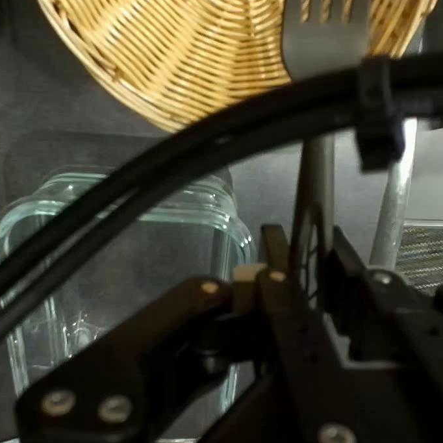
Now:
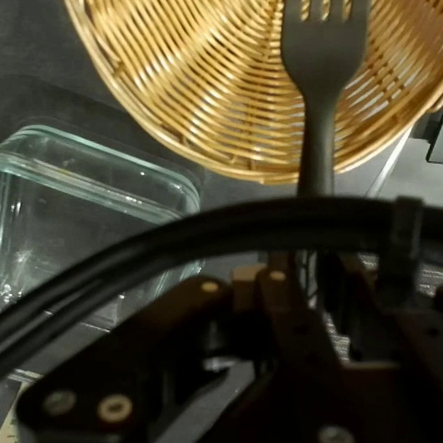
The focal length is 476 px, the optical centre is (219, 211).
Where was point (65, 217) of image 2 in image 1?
[109, 263]
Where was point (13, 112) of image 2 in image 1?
[35, 170]
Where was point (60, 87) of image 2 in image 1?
[71, 131]
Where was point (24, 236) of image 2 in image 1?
[75, 296]
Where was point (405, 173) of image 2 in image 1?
[435, 167]
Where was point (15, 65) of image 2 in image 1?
[25, 124]
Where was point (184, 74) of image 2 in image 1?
[179, 69]
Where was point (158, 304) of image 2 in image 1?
on the gripper
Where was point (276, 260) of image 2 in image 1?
on the gripper
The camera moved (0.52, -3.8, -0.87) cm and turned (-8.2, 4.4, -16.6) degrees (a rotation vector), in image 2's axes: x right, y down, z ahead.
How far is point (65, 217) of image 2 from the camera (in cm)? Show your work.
Match in image 1: (109, 263)
Lens distortion: small
With the camera's turn undone = (109, 263) rotated by (8.2, -4.4, 16.6) degrees = (70, 156)
Parallax in y = 156 − 217 = -61 px
Pixels from centre = 156 − 211 = -55 px
Depth = (focal length × move down − pixels from centre × move ahead) / parallax = (476 × (-3.8) − (-55) × (-0.87)) / (-61) = (-1808.8 − 47.85) / (-61) = -1856.65 / (-61) = 30.4 cm
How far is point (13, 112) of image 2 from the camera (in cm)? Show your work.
Match in image 1: (35, 170)
Lens distortion: small
With the camera's turn undone = (35, 170) rotated by (8.2, -4.4, 16.6) degrees = (17, 38)
Parallax in y = 38 − 112 = -74 px
Pixels from centre = 38 − 211 = -173 px
Depth = (focal length × move down − pixels from centre × move ahead) / parallax = (476 × (-3.8) − (-173) × (-0.87)) / (-74) = (-1808.8 − 150.51) / (-74) = -1959.31 / (-74) = 26.5 cm
